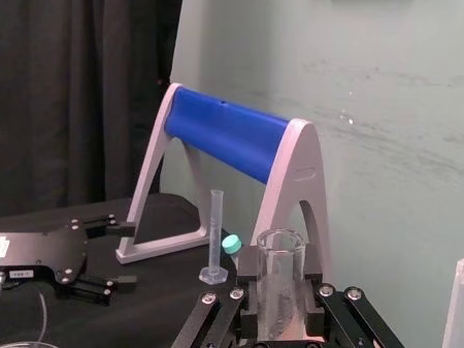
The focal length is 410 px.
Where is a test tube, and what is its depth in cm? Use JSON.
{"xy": [211, 274], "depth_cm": 59.6}
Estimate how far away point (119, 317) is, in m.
0.50
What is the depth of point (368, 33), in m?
0.79
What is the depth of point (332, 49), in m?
0.87
